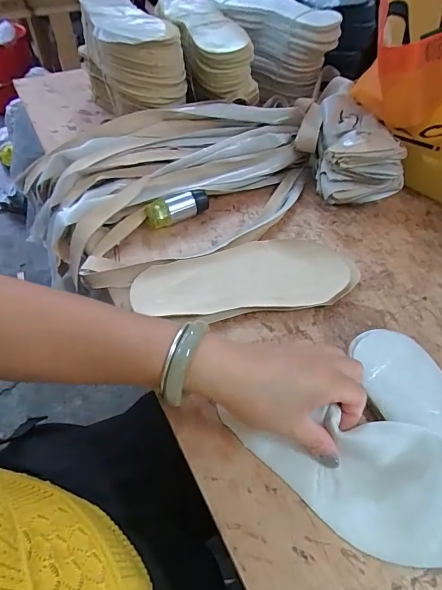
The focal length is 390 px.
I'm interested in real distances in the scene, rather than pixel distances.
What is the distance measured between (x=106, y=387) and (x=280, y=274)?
818 mm

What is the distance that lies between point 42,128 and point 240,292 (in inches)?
18.79

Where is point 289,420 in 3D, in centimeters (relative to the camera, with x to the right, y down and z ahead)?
(5.1, 9.3, 28.7)

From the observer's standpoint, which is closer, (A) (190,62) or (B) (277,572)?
(B) (277,572)

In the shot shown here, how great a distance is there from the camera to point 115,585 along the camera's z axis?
0.888ft

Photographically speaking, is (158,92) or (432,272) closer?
(432,272)

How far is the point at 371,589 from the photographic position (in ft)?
0.896

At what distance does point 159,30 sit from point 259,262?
365mm

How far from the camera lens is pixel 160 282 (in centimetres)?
43.1

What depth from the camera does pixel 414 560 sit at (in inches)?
11.10

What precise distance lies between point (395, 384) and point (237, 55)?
480 mm

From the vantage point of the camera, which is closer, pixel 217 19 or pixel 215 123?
pixel 215 123

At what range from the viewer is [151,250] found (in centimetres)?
47.9

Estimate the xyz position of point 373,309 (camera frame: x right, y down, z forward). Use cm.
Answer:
(17.0, 1.6, 43.2)

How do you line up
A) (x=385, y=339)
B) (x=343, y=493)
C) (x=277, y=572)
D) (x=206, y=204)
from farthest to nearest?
(x=206, y=204)
(x=385, y=339)
(x=343, y=493)
(x=277, y=572)

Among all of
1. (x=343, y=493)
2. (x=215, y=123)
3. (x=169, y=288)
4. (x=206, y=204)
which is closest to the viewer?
(x=343, y=493)

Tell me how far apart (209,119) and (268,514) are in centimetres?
49.8

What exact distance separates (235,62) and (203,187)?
20.0 centimetres

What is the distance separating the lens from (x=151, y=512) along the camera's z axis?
405 millimetres

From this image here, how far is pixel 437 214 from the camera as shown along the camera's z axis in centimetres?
53.9

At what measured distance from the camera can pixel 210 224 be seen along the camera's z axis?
0.514 m

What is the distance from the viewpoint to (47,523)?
276 mm

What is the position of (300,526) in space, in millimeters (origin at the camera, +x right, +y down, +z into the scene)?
(61, 177, 296)
